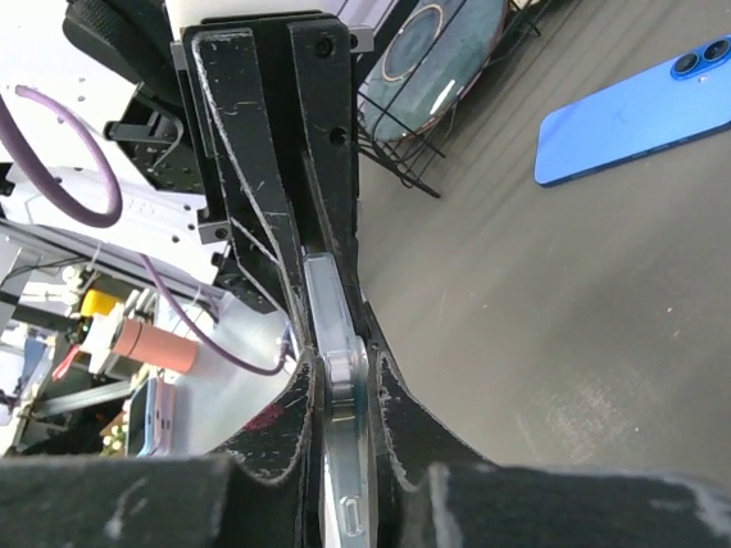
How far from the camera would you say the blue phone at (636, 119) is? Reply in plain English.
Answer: The camera is separated from the blue phone at (636, 119) by 35.8 cm.
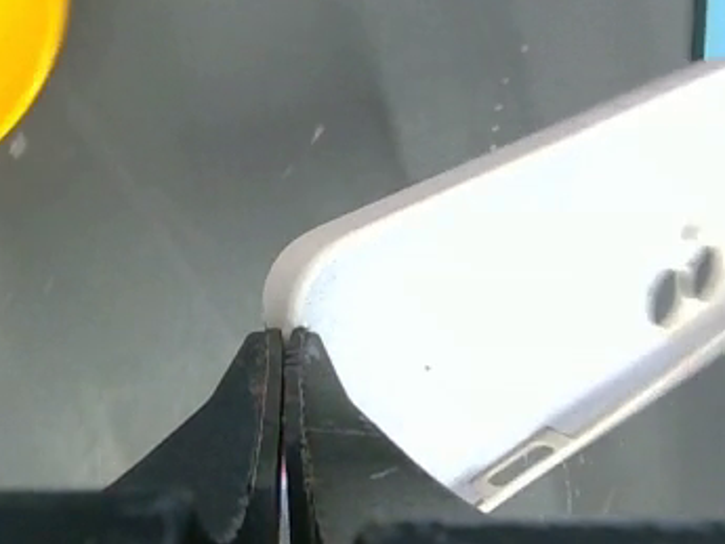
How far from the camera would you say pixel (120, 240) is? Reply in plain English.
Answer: The camera is separated from pixel (120, 240) by 30.2 cm.
